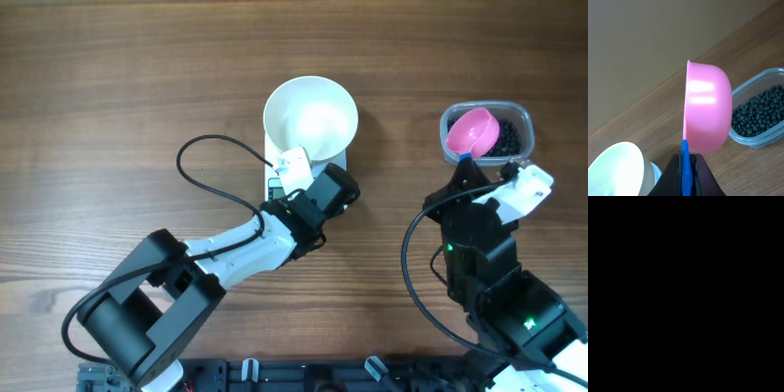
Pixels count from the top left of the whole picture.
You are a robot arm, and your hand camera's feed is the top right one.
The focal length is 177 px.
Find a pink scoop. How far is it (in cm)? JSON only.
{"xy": [706, 106], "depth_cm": 9.7}
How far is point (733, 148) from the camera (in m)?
0.36
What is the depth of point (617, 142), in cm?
55.2
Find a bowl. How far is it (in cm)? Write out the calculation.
Pixel: (619, 168)
Edge pixels: (588, 168), (659, 168)
Size in the image = 659 - 588 = 71 px
Physical size ~ 15.0 cm
Distance = focal length * physical size / size in the image = 177 * 15.0 / 71 = 37.4 cm
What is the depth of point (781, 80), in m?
0.35
